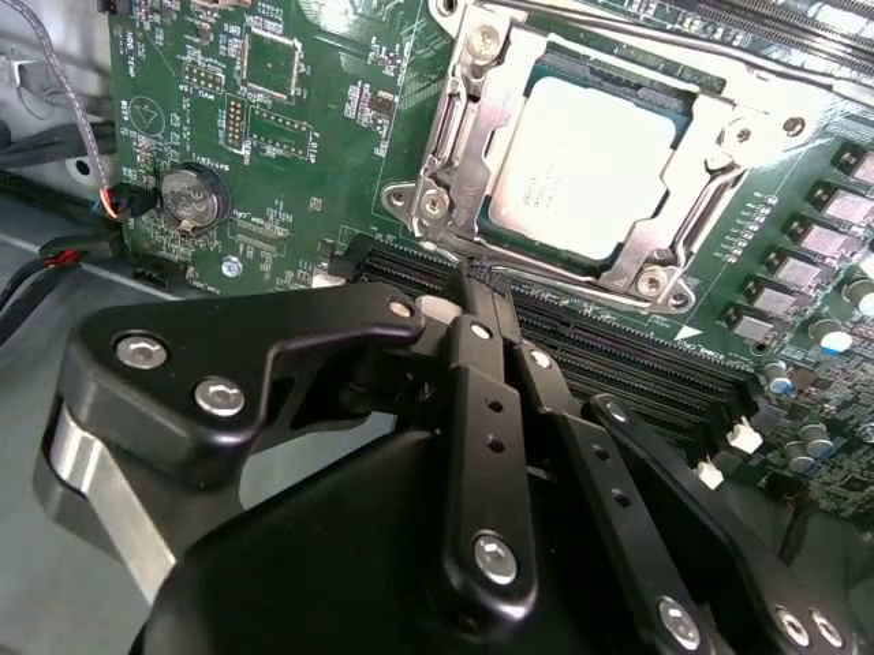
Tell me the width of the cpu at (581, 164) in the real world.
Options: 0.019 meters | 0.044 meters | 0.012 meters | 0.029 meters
0.044 meters
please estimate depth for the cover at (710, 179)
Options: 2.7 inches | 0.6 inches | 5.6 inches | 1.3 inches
5.6 inches
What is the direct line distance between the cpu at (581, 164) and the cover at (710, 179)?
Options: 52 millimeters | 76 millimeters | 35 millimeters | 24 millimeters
35 millimeters
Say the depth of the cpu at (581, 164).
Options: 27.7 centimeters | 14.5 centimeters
14.5 centimeters
